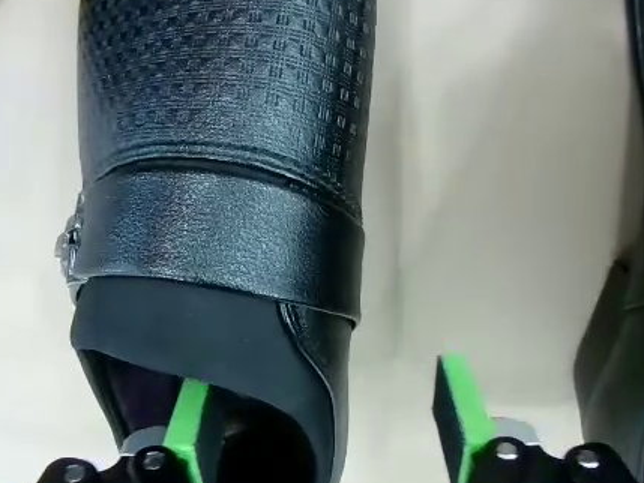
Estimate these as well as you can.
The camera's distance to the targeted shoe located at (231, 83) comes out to 12 cm.
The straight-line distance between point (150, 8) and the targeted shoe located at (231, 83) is 3 cm.
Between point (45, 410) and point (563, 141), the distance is 29 cm.
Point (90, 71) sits 13 cm from the camera.
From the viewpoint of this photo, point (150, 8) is 12 cm away.
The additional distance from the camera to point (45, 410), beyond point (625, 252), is 9 cm.
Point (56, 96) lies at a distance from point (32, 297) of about 10 cm.
